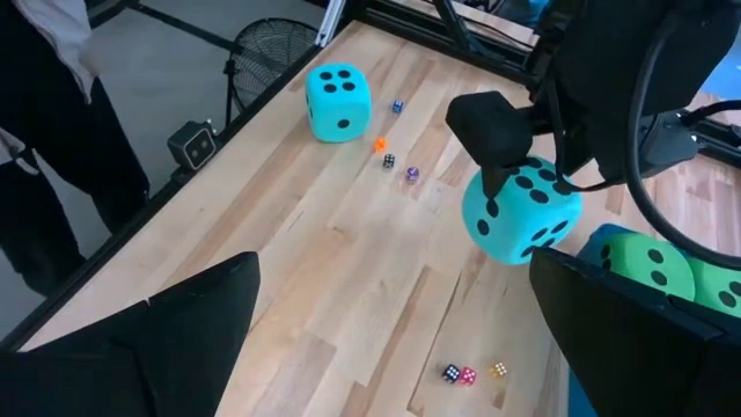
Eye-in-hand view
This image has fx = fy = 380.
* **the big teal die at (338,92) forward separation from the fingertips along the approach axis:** 0.421 metres.
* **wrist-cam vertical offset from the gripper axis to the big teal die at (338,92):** Up by 0.022 metres.
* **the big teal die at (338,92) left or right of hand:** Left.
